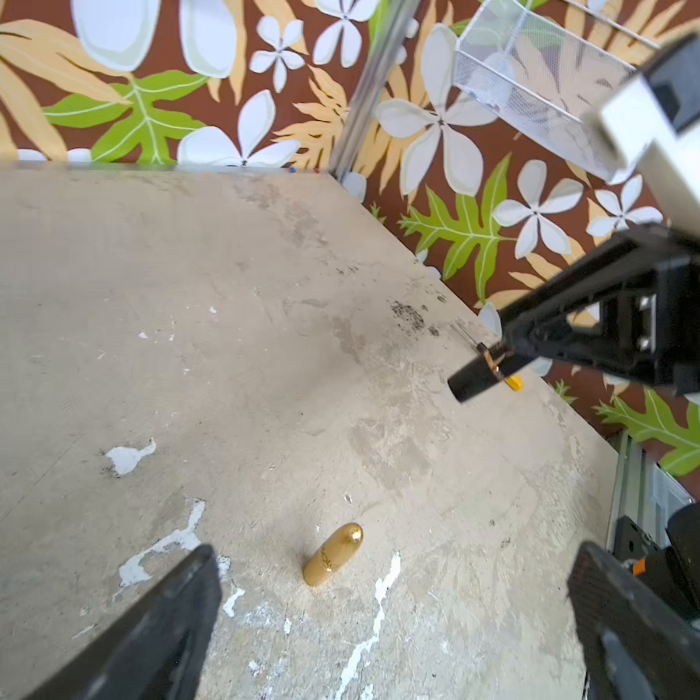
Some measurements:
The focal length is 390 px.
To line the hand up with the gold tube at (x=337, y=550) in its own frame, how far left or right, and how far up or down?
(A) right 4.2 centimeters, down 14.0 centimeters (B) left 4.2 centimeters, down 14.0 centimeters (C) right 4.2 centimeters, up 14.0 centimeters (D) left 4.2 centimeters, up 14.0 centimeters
(B) left 4.2 centimeters, down 14.0 centimeters
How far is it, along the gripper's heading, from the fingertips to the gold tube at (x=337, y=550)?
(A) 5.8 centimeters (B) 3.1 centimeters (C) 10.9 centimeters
(C) 10.9 centimeters
